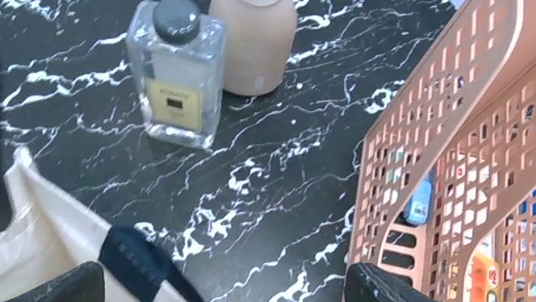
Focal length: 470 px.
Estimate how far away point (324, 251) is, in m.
0.493
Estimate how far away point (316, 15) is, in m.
0.583
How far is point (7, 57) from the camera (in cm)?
51.9
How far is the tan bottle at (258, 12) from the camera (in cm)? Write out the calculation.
Actual span ≈ 8.3 cm
Opposite edges: (208, 11), (296, 14)
Span in pixels = √((296 − 208)² + (14 − 11)²) = 88 px
Depth = focal length × actual span / span in pixels = 470 × 8.3 / 88 = 44.3 cm
